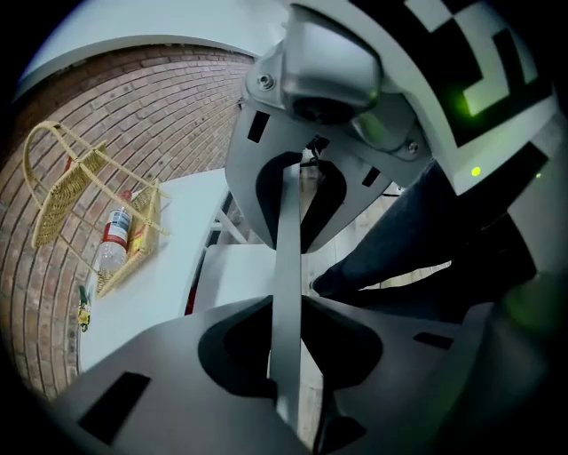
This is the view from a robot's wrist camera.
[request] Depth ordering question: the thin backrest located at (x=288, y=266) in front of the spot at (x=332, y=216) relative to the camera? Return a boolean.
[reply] true
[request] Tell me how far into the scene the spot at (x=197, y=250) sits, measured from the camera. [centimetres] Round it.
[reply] 21
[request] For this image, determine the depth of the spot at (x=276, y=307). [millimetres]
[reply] 62
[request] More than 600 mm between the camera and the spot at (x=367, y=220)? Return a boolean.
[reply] true
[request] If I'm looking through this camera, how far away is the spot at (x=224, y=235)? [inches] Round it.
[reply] 43
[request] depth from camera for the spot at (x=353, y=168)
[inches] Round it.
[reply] 3
